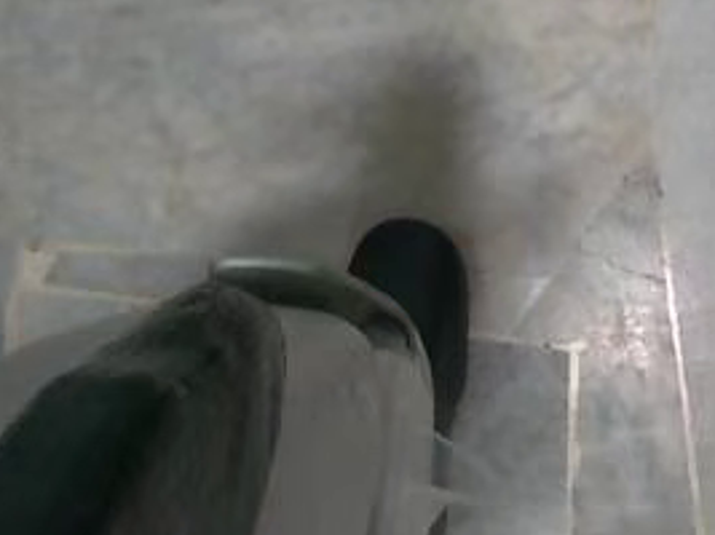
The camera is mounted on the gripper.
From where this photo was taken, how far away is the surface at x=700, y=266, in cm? About 60.6 centimeters.
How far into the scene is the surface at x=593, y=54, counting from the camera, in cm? About 61.2 centimeters.
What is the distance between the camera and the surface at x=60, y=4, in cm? About 65.4 centimeters.
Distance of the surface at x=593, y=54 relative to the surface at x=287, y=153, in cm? About 18.4 centimeters.
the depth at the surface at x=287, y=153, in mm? About 639 millimeters.
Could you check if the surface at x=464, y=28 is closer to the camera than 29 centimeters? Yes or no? No.
